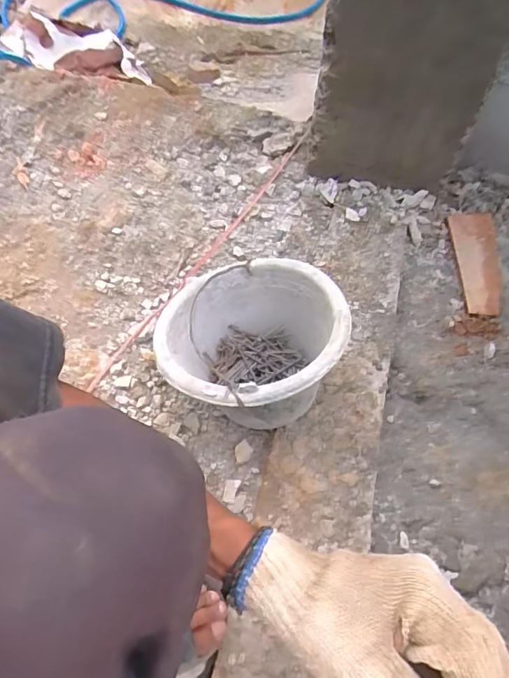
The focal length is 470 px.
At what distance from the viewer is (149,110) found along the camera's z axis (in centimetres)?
117.9

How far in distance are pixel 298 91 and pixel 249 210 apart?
55.5 cm

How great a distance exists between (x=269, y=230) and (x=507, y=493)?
0.633 meters

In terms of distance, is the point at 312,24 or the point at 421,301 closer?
the point at 421,301

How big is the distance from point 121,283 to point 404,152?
60.0 centimetres

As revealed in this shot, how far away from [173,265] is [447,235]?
55.7 centimetres

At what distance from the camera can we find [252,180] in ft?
3.393

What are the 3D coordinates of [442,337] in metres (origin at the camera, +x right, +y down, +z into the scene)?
(0.326, -0.003, 0.817)

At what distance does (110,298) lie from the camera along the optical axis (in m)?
0.882

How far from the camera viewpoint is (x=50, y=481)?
15.5 centimetres

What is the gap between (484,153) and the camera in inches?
38.07

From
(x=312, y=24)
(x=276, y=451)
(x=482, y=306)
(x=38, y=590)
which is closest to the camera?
(x=38, y=590)

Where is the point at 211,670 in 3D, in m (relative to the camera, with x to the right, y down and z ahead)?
(-0.050, 0.388, 0.550)

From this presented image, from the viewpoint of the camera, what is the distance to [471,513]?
665 millimetres

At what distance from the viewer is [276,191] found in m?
1.022

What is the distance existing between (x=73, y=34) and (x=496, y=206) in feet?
4.229

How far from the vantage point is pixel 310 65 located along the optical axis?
151.8 centimetres

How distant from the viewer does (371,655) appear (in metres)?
0.245

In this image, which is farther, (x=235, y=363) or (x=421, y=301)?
(x=421, y=301)

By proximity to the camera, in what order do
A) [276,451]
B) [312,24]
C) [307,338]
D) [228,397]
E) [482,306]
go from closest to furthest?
[228,397] < [276,451] < [307,338] < [482,306] < [312,24]

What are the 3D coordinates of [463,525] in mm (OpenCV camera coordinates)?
(294, 262, 660)

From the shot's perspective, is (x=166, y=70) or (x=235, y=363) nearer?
(x=235, y=363)

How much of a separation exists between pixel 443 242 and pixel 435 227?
0.037 meters
